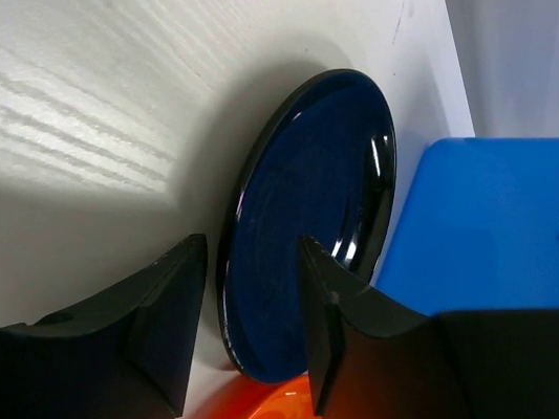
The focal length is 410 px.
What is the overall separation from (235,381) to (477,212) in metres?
0.199

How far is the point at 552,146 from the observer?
0.270m

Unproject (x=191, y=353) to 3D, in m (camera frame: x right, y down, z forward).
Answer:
(-0.025, 0.041, 0.118)

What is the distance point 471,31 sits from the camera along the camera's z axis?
0.358 m

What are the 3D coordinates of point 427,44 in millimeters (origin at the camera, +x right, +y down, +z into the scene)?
(105, -117, 287)

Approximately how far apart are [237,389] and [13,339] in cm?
17.1

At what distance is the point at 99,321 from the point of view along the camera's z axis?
0.239 ft

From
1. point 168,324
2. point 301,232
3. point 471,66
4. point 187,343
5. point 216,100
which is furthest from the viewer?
point 471,66

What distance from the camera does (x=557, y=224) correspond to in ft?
0.821

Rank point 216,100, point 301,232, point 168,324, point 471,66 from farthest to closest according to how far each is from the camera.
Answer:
point 471,66, point 301,232, point 216,100, point 168,324

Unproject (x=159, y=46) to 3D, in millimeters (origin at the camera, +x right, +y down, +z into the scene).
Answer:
(-36, -49, 121)

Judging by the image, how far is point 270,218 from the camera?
0.175 metres

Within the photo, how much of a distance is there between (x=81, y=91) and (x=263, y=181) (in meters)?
0.077

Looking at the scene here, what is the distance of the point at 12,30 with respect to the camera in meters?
0.091

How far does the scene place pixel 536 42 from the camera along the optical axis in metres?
0.350

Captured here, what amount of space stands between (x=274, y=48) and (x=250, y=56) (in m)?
0.015

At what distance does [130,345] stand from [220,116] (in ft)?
0.321

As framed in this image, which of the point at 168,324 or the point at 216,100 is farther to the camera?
the point at 216,100

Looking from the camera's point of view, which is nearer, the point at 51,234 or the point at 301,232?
the point at 51,234

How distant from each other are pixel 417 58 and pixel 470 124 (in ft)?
0.630

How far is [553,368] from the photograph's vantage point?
33 millimetres

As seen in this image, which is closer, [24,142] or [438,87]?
[24,142]

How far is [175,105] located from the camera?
0.130 m
